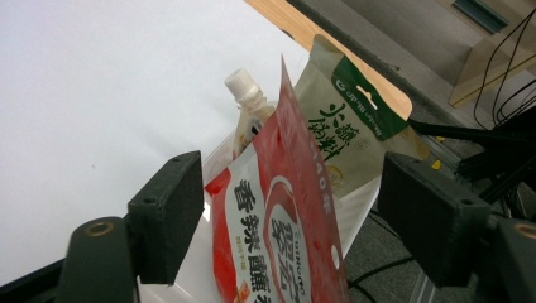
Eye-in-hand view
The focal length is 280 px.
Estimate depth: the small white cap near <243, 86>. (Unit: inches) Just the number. 7.0
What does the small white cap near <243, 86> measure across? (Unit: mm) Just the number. 20
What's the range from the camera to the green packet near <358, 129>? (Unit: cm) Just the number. 25.2
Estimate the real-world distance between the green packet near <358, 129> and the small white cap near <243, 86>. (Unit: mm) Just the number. 127
